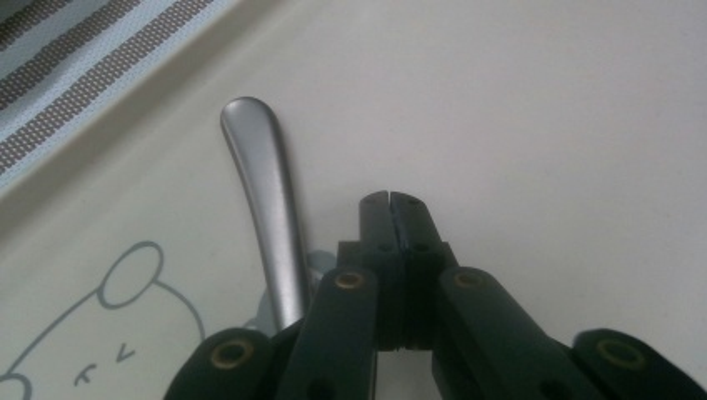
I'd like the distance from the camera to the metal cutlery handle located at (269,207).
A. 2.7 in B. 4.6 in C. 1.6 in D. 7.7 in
B.

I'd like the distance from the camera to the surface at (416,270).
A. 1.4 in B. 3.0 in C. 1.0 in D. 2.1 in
B.

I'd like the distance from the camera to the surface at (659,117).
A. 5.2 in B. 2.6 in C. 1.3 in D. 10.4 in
A.

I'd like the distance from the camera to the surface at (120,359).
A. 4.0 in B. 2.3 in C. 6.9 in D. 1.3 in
A.

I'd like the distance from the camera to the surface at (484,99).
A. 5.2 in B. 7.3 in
A.

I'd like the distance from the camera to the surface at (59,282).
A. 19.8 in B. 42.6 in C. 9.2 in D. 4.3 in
D.

